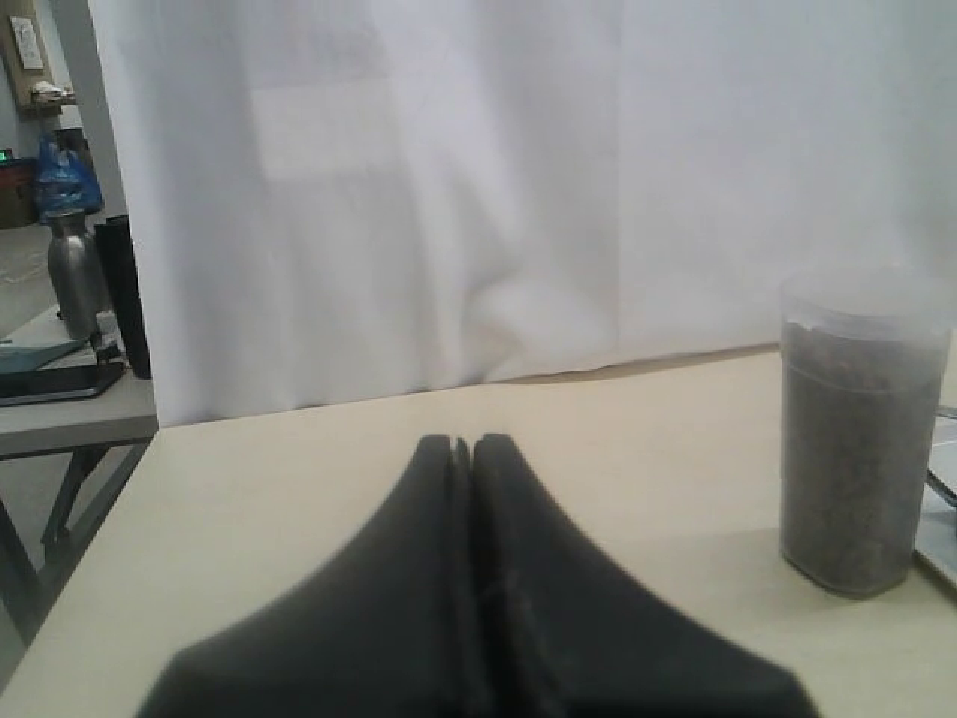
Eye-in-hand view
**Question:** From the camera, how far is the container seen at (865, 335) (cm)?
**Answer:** 37.8 cm

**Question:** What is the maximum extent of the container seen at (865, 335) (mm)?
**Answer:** 188 mm

